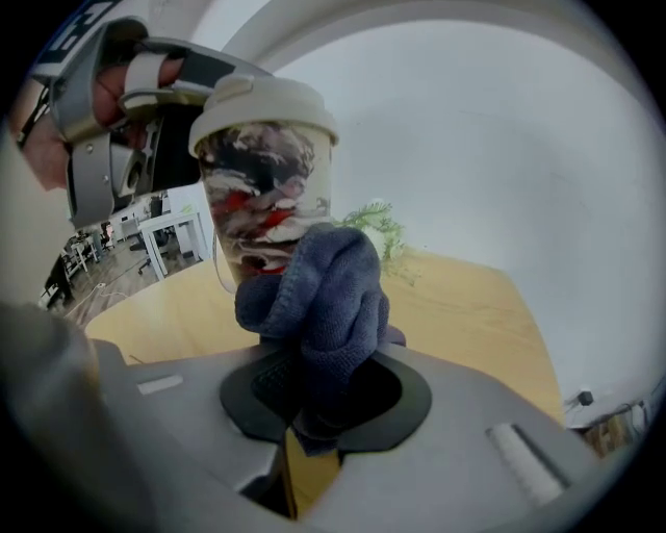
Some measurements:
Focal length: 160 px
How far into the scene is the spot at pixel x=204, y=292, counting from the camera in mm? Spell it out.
Two hundred twenty-five millimetres.
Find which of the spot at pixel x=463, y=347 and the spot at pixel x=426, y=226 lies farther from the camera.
The spot at pixel x=426, y=226.
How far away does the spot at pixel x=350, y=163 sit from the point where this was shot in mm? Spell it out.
Three hundred fifty-six millimetres.
